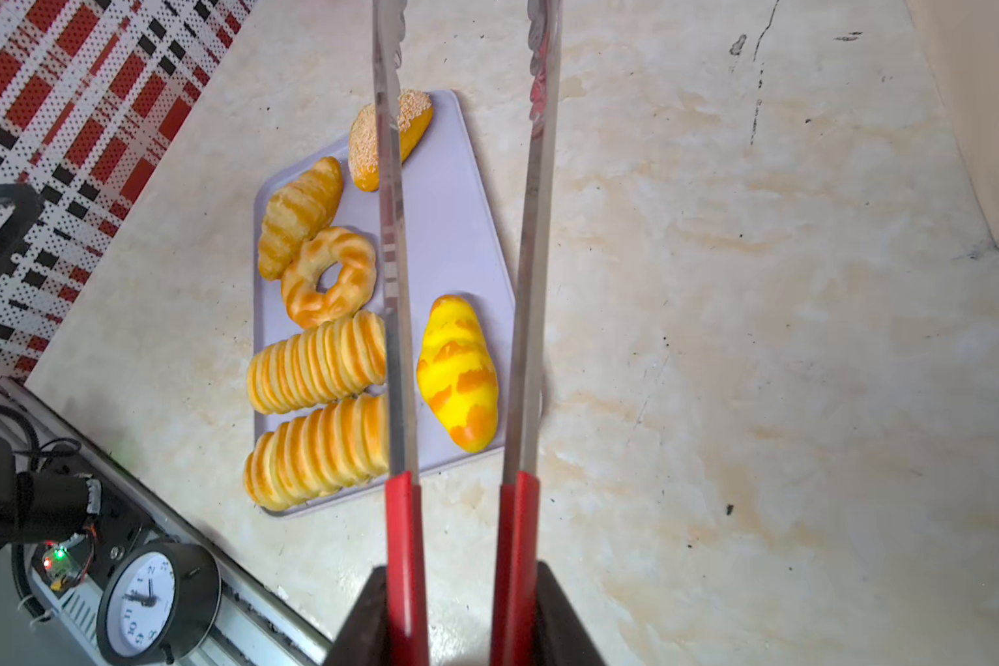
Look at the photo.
Q1. To shove the loaf near [302, 209] toward the middle of the image, which side of it do you press on, right or left?
A1. left

Q2. The loaf near [302, 209] gets reached by a sideways scan starting at the image centre if the scan goes which way, left or right?
A2. left

